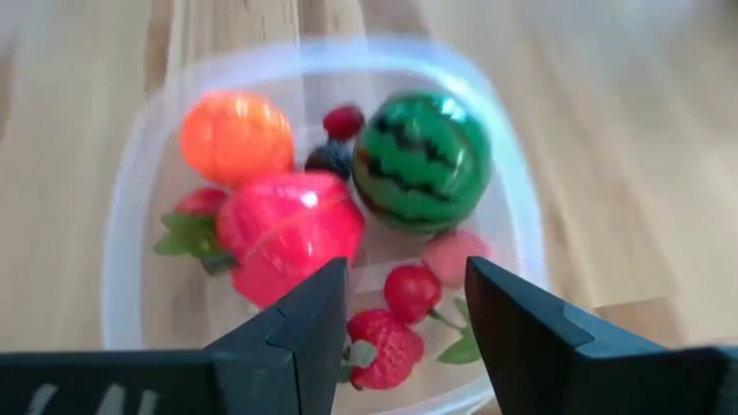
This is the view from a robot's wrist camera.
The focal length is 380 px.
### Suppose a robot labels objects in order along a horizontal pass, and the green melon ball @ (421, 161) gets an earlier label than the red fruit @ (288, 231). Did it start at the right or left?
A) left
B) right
B)

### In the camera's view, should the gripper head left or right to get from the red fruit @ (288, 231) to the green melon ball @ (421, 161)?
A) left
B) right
B)

